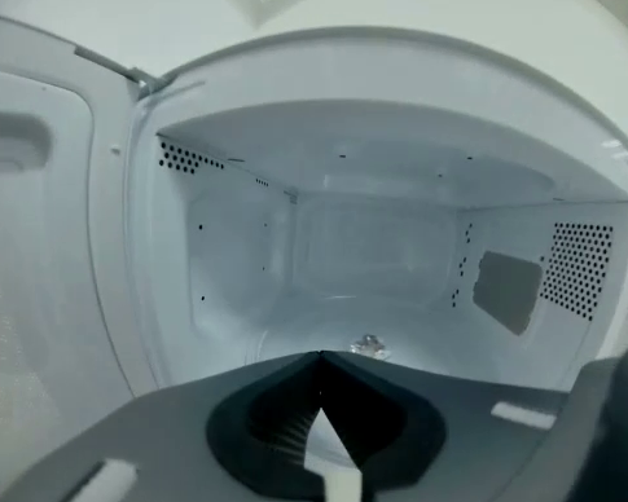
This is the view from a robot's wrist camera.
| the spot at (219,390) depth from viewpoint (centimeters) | 6 |
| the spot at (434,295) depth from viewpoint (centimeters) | 29 |
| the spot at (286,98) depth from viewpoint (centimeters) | 7 |
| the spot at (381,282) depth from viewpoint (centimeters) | 30 |
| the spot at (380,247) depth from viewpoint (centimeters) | 30 |
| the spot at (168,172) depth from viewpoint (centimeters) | 9 |
